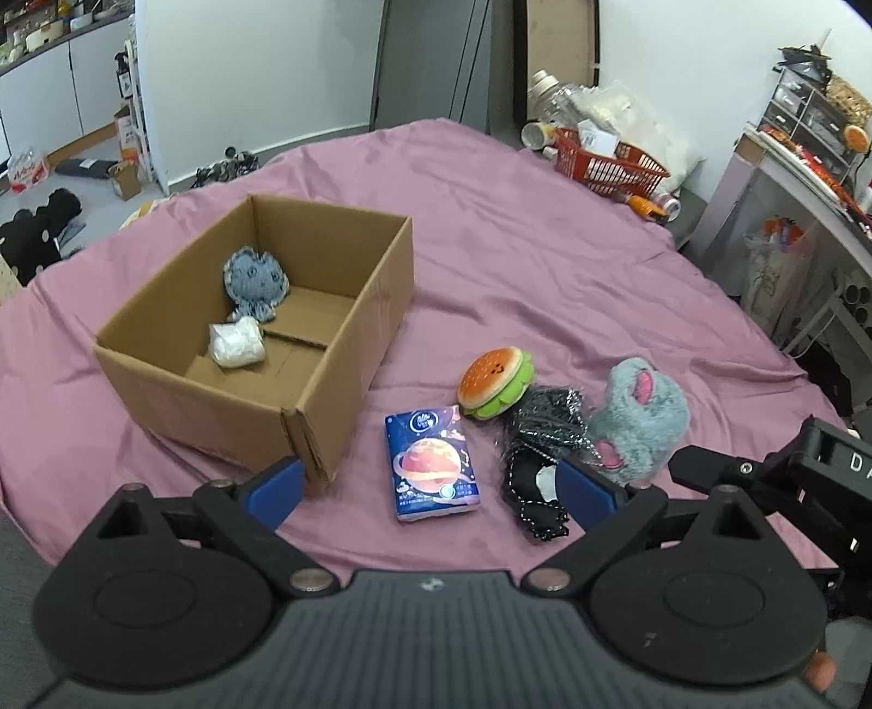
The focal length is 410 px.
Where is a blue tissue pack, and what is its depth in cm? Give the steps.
Location: (434, 478)
Edges: (392, 469), (468, 456)
Apparent size = √((468 - 392)² + (469 - 456)²) = 77 px
Real size ≈ 4.9 cm
Depth = focal length · real size / apparent size = 410 · 4.9 / 77 = 26.1 cm
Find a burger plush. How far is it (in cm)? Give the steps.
Location: (501, 375)
Edges: (461, 406), (530, 355)
Apparent size = √((530 - 461)² + (406 - 355)²) = 86 px
Real size ≈ 6.3 cm
Depth = focal length · real size / apparent size = 410 · 6.3 / 86 = 30.0 cm
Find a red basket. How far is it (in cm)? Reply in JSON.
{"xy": [634, 173], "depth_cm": 59.6}
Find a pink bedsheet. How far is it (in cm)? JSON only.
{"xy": [525, 259], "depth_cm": 42.9}
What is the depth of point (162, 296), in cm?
23.9
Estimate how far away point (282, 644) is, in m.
0.043
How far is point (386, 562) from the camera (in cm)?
21.9
